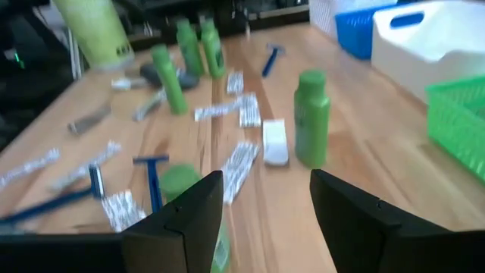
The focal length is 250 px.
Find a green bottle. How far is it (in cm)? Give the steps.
Pixel: (312, 101)
Edge pixels: (295, 119), (328, 119)
Span in pixels = 328 − 295 = 33 px
True span ≈ 3.1 cm
Depth = focal length × true span ÷ span in pixels = 250 × 3.1 ÷ 33 = 23.5 cm
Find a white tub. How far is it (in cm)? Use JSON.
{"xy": [435, 39], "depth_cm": 41.5}
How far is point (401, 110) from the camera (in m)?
0.318
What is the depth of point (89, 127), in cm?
39.1
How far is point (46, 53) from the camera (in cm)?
66.6
